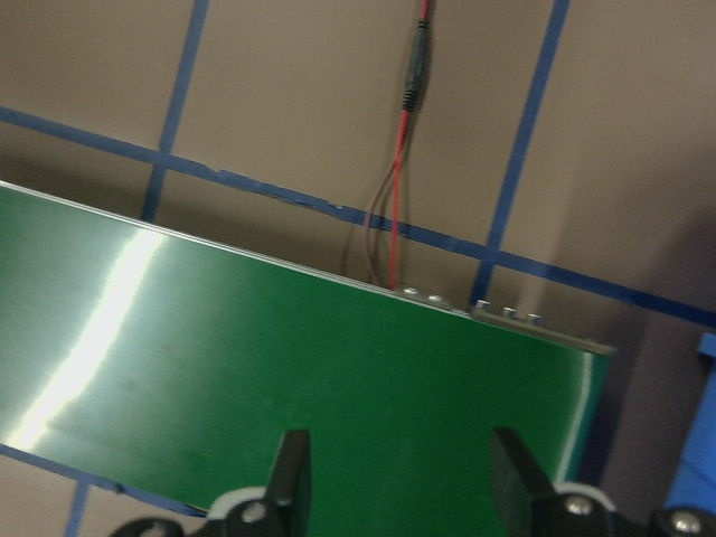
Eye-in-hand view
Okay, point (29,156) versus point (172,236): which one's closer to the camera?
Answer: point (172,236)
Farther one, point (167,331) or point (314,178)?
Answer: point (314,178)
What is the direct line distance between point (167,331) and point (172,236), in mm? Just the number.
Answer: 55
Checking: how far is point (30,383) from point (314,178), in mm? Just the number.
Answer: 217
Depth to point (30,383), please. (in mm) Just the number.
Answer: 309
